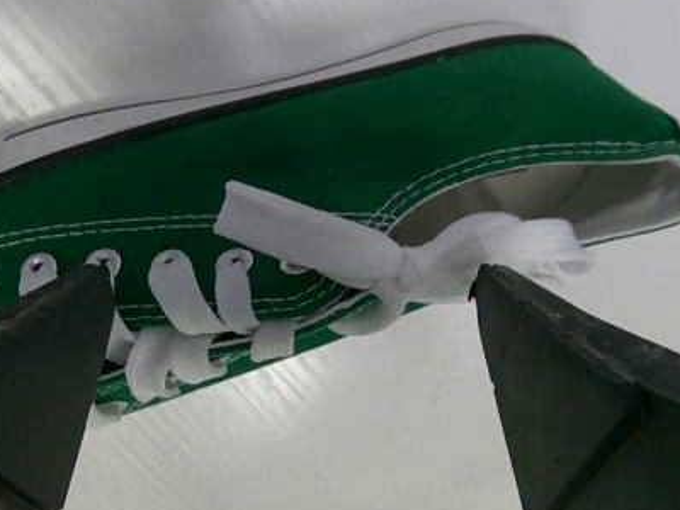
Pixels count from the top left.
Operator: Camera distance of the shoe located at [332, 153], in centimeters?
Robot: 16.9 centimeters
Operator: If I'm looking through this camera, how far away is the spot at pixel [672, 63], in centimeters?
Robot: 22.4 centimeters
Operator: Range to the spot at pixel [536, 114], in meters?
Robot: 0.165 meters
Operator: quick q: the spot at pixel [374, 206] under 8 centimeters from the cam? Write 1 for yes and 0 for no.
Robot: 0
